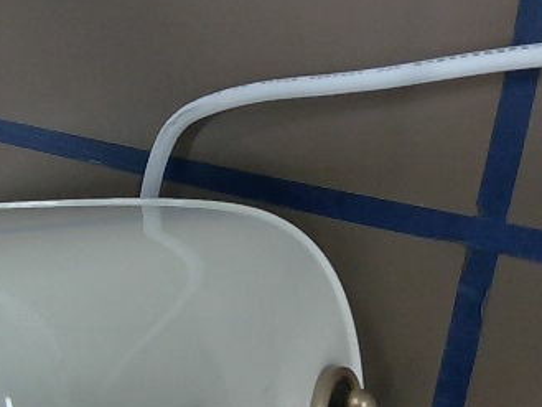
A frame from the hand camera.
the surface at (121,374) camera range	0.153 m
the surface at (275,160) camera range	0.271 m
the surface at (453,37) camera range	0.244 m
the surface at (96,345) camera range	0.152 m
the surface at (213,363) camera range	0.175 m
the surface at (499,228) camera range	0.241 m
